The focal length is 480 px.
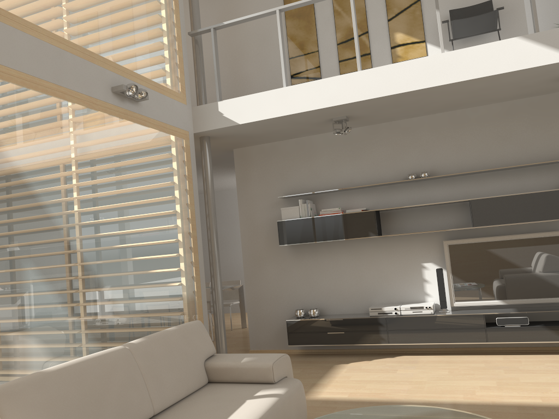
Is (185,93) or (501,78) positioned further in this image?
(185,93)

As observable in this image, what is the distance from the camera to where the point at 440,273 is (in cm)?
536

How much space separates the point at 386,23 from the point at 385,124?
122 centimetres

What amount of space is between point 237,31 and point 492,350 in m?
5.05

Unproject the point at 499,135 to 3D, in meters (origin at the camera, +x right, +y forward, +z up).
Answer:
(2.42, 5.33, 0.82)

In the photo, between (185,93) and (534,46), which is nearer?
(534,46)

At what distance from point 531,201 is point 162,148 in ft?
12.4

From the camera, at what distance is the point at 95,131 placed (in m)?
3.97

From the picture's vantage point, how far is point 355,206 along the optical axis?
587 centimetres

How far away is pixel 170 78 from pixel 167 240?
5.73ft

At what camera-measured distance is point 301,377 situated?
16.1 ft

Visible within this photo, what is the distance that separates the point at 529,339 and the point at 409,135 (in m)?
2.53

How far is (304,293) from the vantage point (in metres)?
6.06

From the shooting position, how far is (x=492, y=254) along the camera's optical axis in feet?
17.1

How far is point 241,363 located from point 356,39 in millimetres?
3336

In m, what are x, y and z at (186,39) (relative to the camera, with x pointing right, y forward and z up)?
(-1.31, 6.83, 2.40)

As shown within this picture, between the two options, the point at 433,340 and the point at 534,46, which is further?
the point at 433,340

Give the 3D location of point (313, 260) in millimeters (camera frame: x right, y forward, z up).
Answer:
(418, 6034, -636)

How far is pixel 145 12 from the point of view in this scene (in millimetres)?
4839

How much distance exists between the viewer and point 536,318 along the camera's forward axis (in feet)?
16.8

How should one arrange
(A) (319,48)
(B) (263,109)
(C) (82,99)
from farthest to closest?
1. (A) (319,48)
2. (B) (263,109)
3. (C) (82,99)

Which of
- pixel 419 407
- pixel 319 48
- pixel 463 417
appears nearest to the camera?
pixel 463 417

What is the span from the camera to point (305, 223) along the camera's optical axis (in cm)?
577
